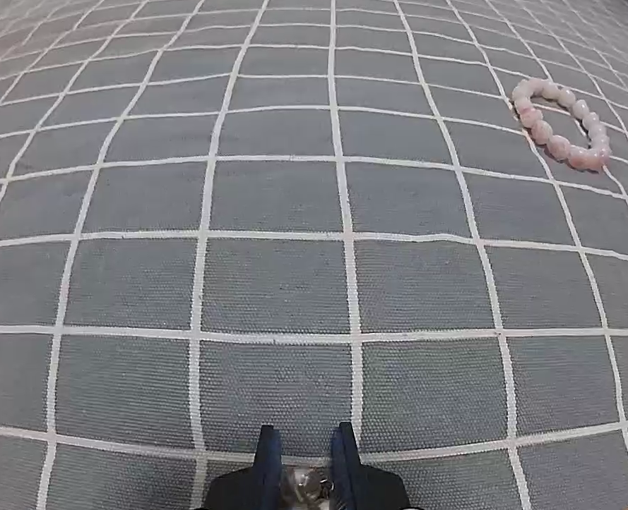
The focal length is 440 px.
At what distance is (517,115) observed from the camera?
0.211m

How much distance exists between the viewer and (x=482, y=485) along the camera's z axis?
10.4cm

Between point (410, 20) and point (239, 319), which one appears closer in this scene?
point (239, 319)

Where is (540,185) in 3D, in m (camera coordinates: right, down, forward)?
(0.101, -0.036, 0.177)

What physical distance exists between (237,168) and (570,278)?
5.40 inches

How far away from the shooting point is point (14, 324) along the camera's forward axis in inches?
4.98

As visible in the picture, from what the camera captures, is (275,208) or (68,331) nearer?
(68,331)

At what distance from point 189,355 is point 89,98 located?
16.4 centimetres

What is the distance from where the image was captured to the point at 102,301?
0.434ft

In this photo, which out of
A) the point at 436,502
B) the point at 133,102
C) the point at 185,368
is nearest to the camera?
the point at 436,502

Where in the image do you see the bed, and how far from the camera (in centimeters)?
(278, 243), 14.8 centimeters

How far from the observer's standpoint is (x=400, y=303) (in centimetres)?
13.7

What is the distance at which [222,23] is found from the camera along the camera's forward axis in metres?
0.260

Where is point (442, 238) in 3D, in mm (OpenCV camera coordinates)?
(46, -7, 154)

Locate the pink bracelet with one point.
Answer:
(561, 122)

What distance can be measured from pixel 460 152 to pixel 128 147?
14.4 cm

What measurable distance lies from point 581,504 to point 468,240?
0.101 meters

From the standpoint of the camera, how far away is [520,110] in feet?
0.680

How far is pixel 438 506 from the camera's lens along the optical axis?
0.101 meters
